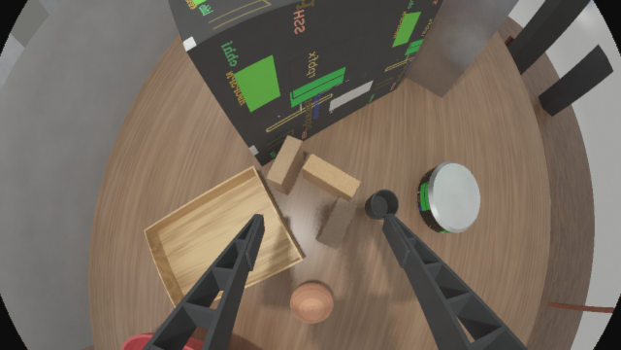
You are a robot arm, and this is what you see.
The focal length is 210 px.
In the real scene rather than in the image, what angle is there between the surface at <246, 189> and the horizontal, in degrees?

0 deg

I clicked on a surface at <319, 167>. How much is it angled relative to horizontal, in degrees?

0 deg

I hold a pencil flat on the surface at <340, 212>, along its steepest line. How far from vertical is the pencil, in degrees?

90 deg

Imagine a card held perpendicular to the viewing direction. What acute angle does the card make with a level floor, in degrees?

15 deg

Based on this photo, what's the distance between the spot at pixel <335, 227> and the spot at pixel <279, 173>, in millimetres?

65 mm

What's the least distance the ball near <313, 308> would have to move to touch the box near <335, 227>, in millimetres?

41 mm

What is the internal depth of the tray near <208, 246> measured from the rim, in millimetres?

26 mm

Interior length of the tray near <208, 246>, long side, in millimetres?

159 mm

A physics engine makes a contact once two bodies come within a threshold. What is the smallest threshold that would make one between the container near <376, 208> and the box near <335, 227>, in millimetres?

22 mm

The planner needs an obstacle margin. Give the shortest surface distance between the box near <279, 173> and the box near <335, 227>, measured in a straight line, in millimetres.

48 mm

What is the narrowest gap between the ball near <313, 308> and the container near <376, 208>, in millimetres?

87 mm

